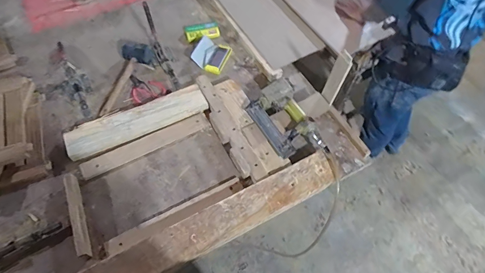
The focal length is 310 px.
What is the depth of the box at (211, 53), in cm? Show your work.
Edge pixels: (195, 46), (225, 63)
Real size parallel to the image plane ≈ 12.4 cm
Size in the image = √((225 - 195)² + (63 - 46)²) = 34 px
Distance = focal length · real size / size in the image = 310 · 12.4 / 34 = 113.1 cm
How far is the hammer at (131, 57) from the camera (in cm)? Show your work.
Edge pixels: (122, 39), (99, 117)
Real size parallel to the image plane ≈ 27.0 cm
Size in the image = √((122 - 99)² + (117 - 39)²) = 81 px
Distance = focal length · real size / size in the image = 310 · 27.0 / 81 = 103.3 cm
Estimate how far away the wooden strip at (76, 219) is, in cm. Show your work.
Edge pixels: (69, 173), (84, 255)
Real size parallel to the image plane ≈ 21.6 cm
Size in the image = √((84 - 69)² + (255 - 173)²) = 83 px
Distance = focal length · real size / size in the image = 310 · 21.6 / 83 = 80.7 cm
